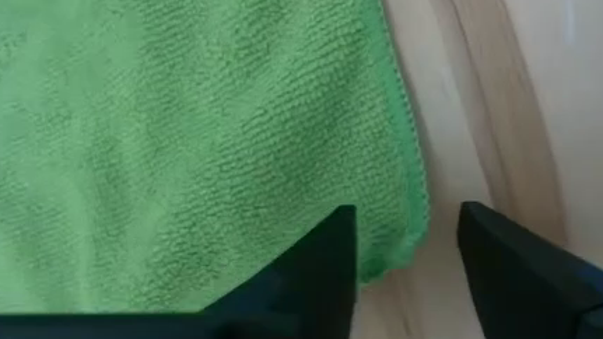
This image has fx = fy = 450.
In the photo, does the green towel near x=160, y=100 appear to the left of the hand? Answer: yes
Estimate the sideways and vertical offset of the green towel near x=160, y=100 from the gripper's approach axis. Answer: 0.065 m to the left and 0.025 m up
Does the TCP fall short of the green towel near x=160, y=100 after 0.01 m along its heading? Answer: yes
